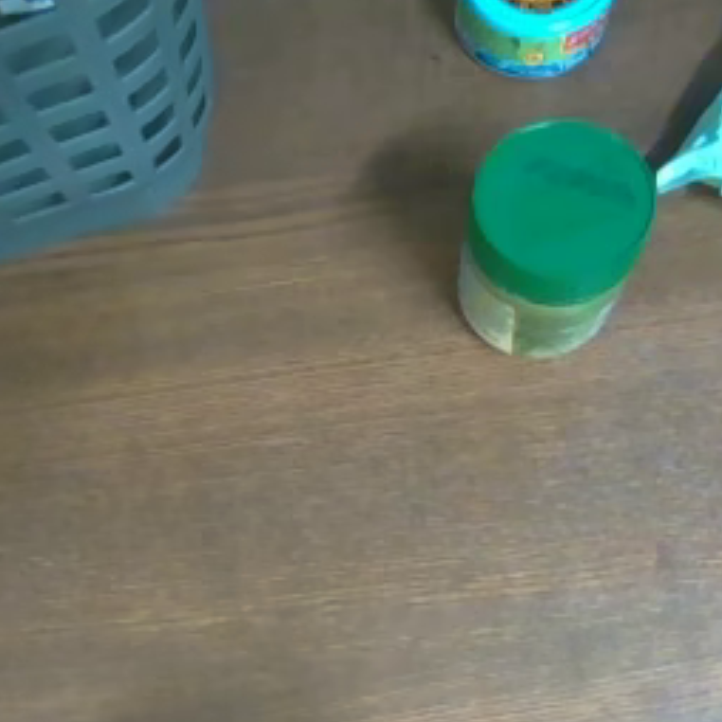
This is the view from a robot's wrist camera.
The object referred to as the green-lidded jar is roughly 9.8 centimetres long.
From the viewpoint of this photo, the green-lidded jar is 33.7 centimetres away.
